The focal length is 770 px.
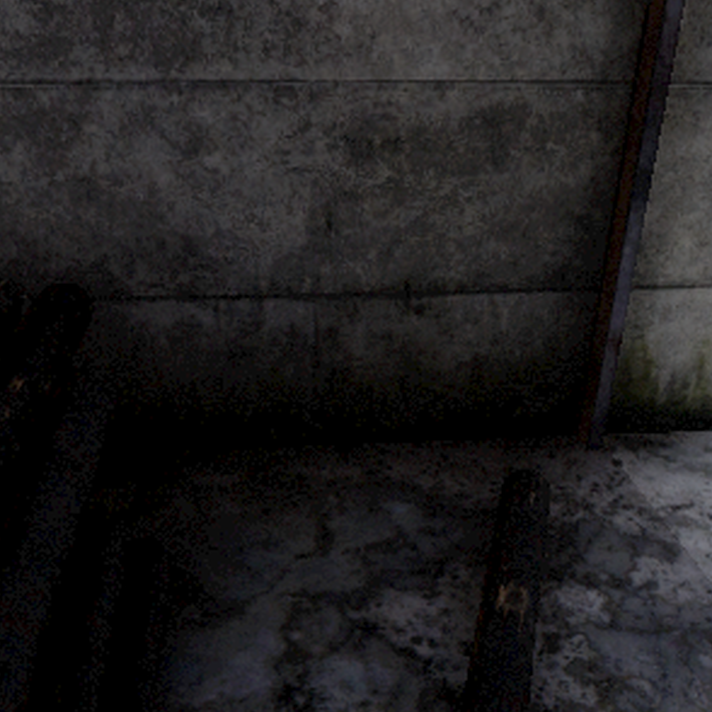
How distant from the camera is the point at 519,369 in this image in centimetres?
576

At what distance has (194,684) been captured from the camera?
143 inches

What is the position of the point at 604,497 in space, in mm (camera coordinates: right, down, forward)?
(1696, 990, 5212)

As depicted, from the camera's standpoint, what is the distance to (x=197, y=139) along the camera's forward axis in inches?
195

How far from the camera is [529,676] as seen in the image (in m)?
3.41

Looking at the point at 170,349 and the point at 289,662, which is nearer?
the point at 289,662

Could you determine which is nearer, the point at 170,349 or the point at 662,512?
the point at 662,512

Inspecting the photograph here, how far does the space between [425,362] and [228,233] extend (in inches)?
64.8

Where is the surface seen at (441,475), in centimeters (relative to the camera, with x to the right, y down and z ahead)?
(61, 88, 546)

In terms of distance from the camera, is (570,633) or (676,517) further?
(676,517)

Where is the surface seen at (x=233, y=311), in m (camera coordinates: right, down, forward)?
(-0.84, -0.28, 5.38)

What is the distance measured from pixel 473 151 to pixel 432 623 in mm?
2961

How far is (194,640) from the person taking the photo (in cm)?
390

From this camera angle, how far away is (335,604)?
4178 mm

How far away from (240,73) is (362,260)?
1.35 metres

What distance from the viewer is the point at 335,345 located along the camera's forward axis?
218 inches

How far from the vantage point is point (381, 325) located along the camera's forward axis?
5524 millimetres

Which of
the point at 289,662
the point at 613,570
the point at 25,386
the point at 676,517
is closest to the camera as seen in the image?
the point at 25,386

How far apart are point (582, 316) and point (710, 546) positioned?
1.83 meters

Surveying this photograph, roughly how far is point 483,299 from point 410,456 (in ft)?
4.12

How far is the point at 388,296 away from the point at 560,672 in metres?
2.74

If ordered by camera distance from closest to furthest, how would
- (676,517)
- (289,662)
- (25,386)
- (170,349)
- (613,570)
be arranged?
(25,386)
(289,662)
(613,570)
(676,517)
(170,349)

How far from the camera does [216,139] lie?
4954 millimetres
